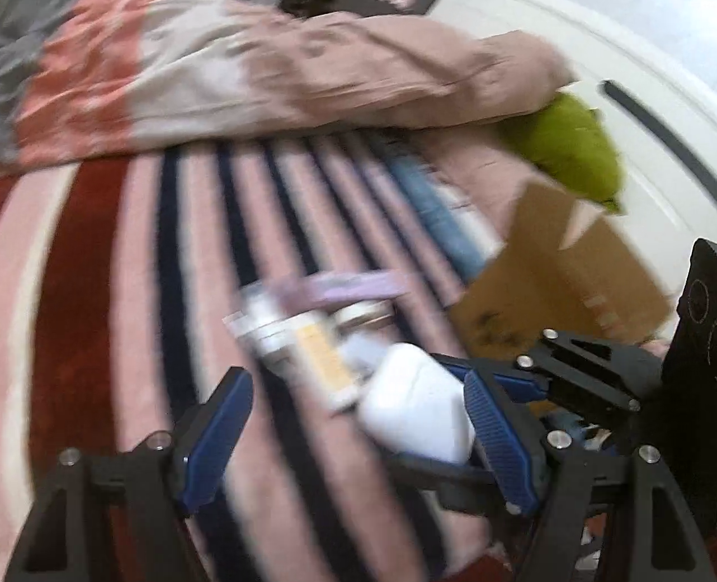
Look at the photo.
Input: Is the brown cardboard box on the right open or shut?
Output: The cardboard box is open, with its flaps sticking up.
Input: Say whether the spot at pixel (x=464, y=96) sits closer to the lens than the spot at pixel (x=279, y=41) does. Yes or no?
Output: no
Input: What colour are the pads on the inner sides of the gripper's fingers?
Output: Blue
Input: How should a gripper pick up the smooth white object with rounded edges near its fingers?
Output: Close the fingers gently on its opposite sides and lift it slowly so it doesn't slip or knock the small items beside it.
Input: Which one's further back, the green cushion at (x=573, y=147) or the spot at (x=562, y=276)? Use a full sentence.
Output: Of the green cushion at (x=573, y=147) and the spot at (x=562, y=276), the camera is farther from the green cushion.
